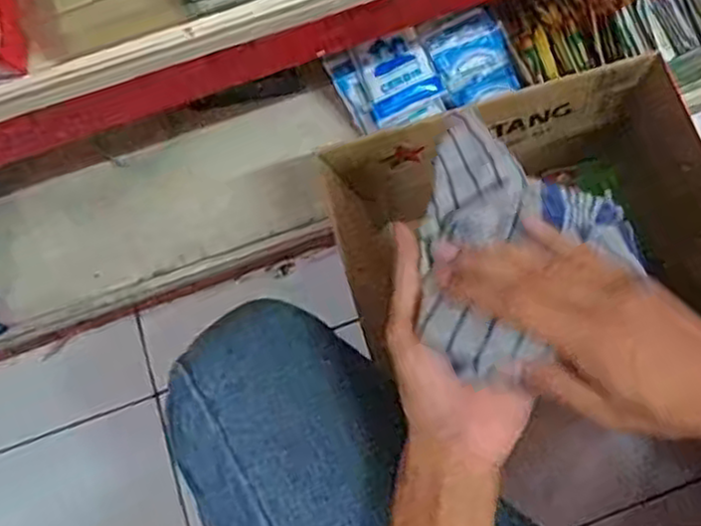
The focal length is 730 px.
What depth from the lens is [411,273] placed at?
40.7 cm

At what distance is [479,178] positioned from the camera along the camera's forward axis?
0.430 meters

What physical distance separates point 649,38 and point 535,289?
1.596ft

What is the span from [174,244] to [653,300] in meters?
0.650

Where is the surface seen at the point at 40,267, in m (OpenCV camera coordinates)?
(-0.332, 0.001, 0.884)

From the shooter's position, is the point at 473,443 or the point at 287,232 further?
the point at 287,232

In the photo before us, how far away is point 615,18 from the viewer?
0.732 meters

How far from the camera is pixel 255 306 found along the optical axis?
532mm

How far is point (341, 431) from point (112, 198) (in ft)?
1.710

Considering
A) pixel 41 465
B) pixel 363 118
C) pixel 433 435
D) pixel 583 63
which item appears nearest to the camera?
pixel 433 435

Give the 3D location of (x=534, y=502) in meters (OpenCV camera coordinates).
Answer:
(0.212, 0.271, 0.824)

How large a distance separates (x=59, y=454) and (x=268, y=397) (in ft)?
2.264

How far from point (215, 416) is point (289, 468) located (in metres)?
0.061

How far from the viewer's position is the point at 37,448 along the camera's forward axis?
105.8 cm

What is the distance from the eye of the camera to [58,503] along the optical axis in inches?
41.56

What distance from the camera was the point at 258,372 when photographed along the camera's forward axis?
0.496m

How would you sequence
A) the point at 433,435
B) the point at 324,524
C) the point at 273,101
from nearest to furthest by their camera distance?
1. the point at 433,435
2. the point at 324,524
3. the point at 273,101

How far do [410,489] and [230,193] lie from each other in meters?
0.595

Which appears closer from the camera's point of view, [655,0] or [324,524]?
[324,524]

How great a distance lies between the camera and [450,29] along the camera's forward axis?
0.772 meters

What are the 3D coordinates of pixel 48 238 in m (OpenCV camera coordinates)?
(-0.324, -0.032, 0.879)

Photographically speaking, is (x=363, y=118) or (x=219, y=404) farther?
(x=363, y=118)

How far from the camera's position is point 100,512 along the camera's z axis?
1.088 meters
